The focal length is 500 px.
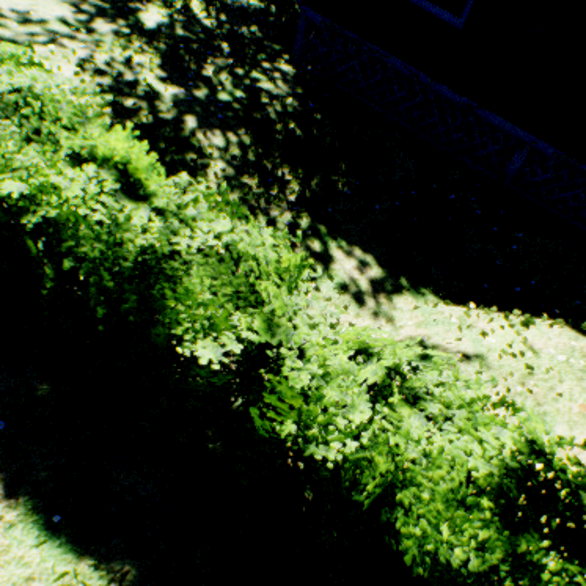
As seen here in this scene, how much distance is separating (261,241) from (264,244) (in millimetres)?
108

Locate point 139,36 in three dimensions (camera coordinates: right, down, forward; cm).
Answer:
(-263, -444, 1010)

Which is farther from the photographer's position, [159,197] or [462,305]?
[462,305]

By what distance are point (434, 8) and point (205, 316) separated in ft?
27.8

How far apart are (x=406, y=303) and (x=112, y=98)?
5370 millimetres

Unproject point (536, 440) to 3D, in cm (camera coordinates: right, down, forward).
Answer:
(155, 94, 293)

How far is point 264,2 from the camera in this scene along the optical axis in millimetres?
13354

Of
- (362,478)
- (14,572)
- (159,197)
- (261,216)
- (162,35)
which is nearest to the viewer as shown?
(362,478)

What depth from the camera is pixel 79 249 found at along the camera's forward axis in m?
3.60

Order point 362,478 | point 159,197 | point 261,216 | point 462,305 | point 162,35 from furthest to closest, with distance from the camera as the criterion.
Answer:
point 162,35 → point 261,216 → point 462,305 → point 159,197 → point 362,478

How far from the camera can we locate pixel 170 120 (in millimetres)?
8292

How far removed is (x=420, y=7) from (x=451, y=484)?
9.02 metres

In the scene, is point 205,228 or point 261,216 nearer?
point 205,228

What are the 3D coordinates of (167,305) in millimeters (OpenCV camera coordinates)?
(-739, 103, 3181)

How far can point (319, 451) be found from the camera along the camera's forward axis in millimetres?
2788

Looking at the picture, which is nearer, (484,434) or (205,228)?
(484,434)

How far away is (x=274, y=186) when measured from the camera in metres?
7.71

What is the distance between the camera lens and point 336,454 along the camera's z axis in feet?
9.20

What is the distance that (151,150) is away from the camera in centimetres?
757

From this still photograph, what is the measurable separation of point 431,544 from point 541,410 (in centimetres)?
312

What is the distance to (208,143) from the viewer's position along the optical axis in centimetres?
808

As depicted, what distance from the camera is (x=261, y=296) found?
348 cm

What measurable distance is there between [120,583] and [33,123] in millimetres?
3311
